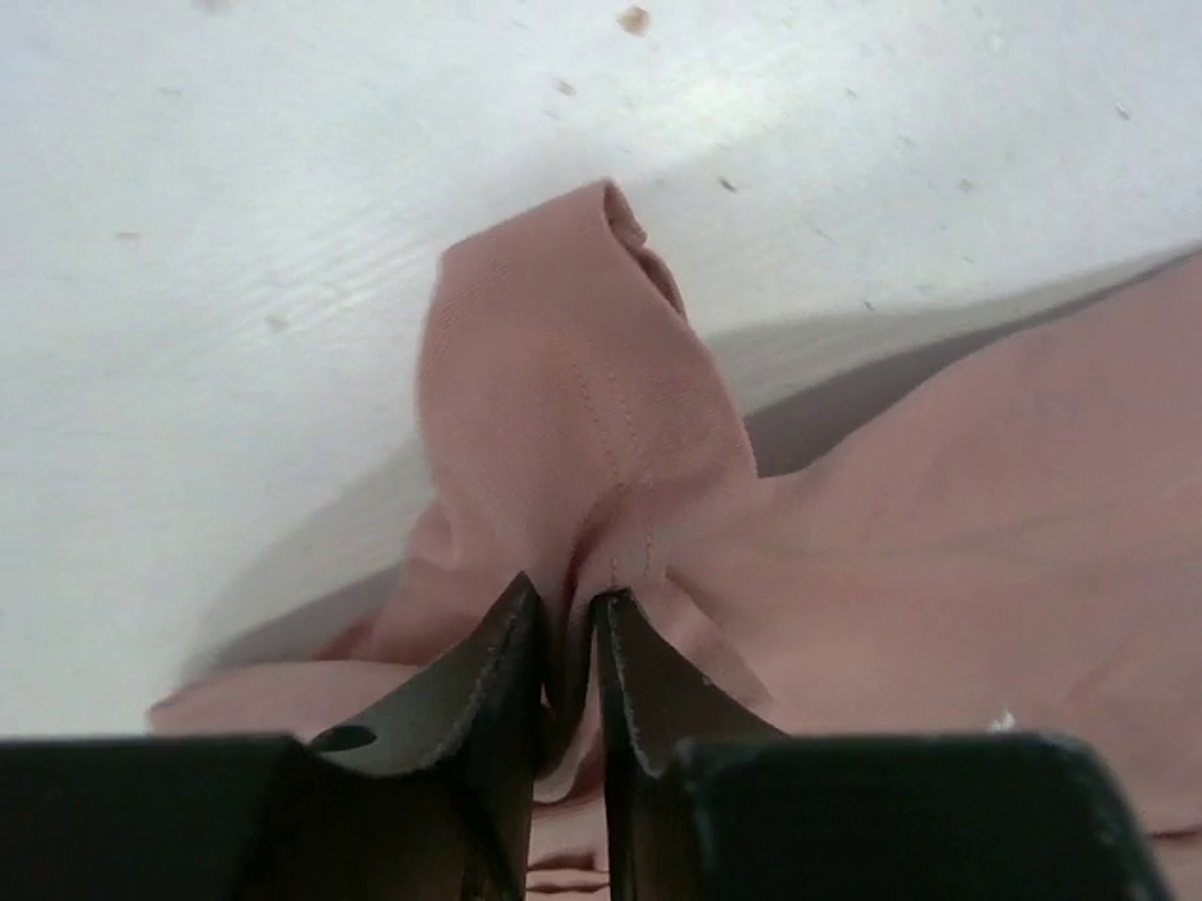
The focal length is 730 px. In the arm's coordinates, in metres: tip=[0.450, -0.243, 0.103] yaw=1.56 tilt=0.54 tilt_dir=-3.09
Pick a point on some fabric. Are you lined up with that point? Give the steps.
Fabric: at (986, 562)
Spot straight below the gripper: (572, 577)
Gap right in the picture ≈ 0.124 m
Gap up in the picture ≈ -0.032 m, after correcting for the viewing angle (in raw pixels, the point is above the landing spot)
Picture right, in the arm's axes = (cos(yaw), sin(yaw)) = (cos(1.56), sin(1.56)) = (0.011, 1.000)
Picture up, in the arm's axes = (-sin(yaw), cos(yaw)) = (-1.000, 0.011)
Move = gap right × picture right + gap up × picture up = 0.124 × (0.011, 1.000) + (-0.032) × (-1.000, 0.011) = (0.033, 0.124) m
Goal = tip + move = (0.450, -0.243) + (0.033, 0.124) = (0.483, -0.119) m
Distance to move = √(0.033² + 0.124²) = 0.128 m
Lined up (within 0.02 m)? 0.128 ≥ 0.02, so no
